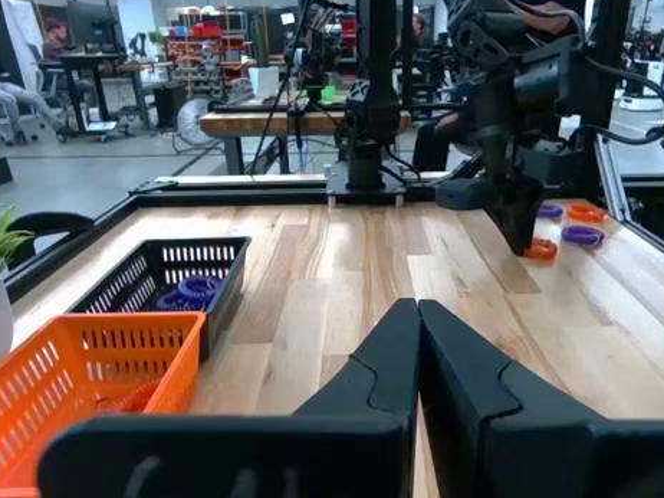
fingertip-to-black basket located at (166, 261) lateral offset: Left 23.8 centimeters.
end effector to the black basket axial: 35.4 centimeters.
